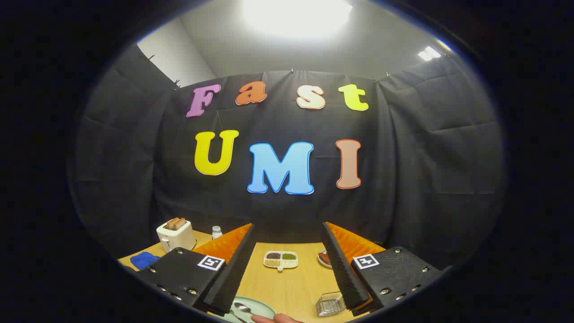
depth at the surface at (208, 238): 696mm.
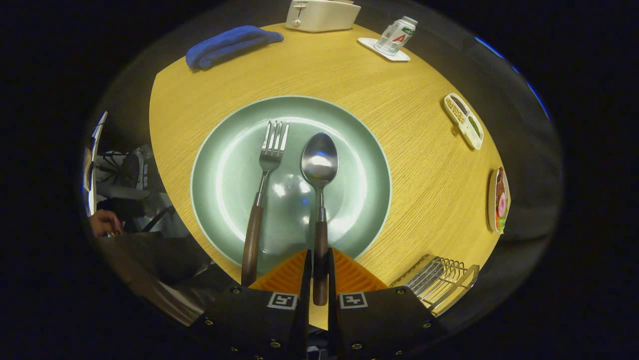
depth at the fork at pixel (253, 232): 129mm.
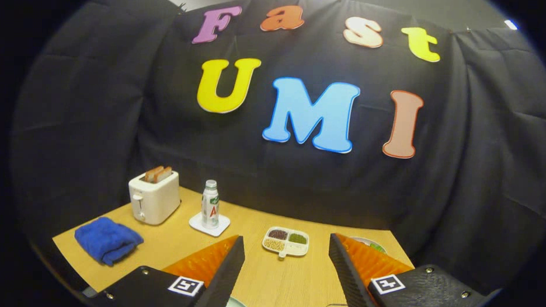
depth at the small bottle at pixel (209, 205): 598mm.
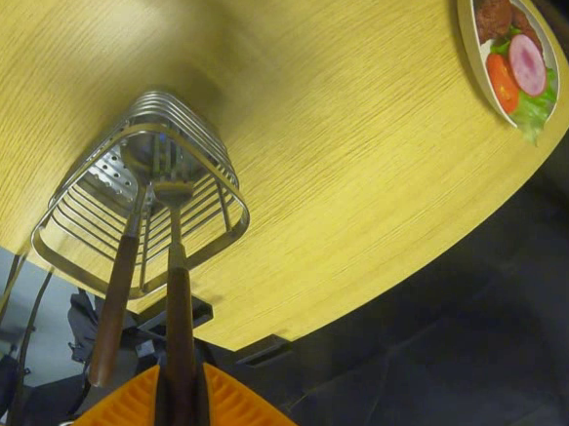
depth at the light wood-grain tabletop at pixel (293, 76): 211mm.
